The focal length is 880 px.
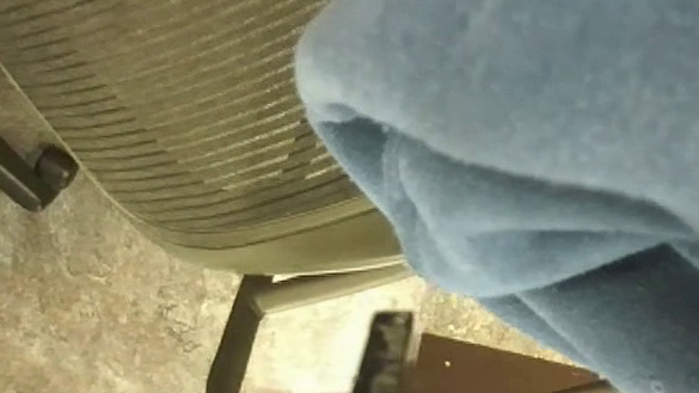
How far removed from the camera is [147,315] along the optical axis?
4.997ft

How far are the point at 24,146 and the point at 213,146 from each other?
0.702 meters

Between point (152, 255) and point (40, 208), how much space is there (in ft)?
0.611

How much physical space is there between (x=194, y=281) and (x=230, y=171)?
75.7 centimetres

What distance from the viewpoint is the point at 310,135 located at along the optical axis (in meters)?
0.679

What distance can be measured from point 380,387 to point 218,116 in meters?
0.596

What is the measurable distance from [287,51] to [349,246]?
0.150 m

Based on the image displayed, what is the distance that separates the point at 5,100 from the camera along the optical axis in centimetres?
129.2

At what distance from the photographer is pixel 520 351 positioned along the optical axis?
1379mm

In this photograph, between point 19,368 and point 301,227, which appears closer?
point 301,227

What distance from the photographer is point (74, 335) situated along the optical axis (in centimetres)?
159.3

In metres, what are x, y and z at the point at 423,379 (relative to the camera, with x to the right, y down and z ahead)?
(0.116, 0.285, 1.353)

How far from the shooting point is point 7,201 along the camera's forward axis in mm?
1431

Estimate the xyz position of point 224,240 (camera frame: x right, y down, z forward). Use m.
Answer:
(-0.098, 0.036, 0.723)

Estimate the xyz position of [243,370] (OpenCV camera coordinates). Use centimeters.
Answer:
(-8.1, 13.6, 69.6)

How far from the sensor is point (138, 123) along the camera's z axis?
75.0 cm

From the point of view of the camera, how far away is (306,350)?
152.1 centimetres

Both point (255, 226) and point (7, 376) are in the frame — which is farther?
point (7, 376)

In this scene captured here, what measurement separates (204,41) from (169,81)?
0.055m

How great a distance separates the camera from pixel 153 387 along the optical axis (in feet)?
5.348
